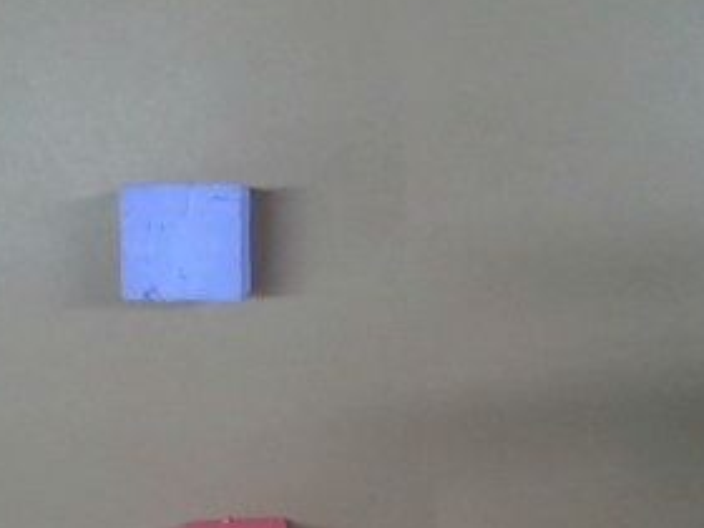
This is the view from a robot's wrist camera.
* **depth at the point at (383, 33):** 543mm
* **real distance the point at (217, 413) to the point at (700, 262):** 284mm
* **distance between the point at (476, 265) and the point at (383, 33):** 136mm
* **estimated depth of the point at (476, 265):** 552mm
